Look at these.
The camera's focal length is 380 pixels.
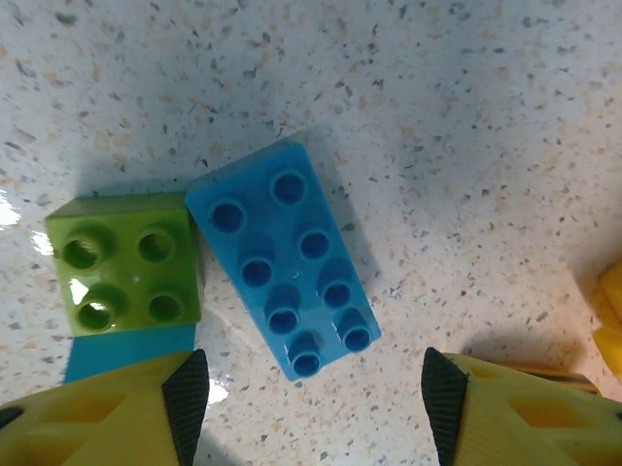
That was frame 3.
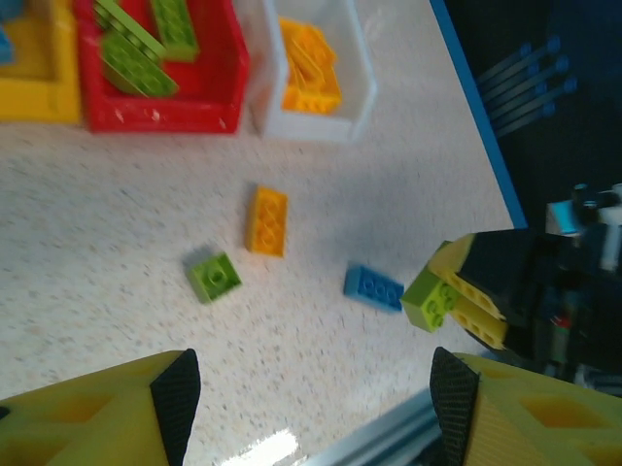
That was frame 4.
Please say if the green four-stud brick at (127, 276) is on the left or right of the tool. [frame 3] left
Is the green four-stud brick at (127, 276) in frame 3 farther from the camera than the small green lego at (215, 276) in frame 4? no
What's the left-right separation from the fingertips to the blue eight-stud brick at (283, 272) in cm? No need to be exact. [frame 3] left: 1
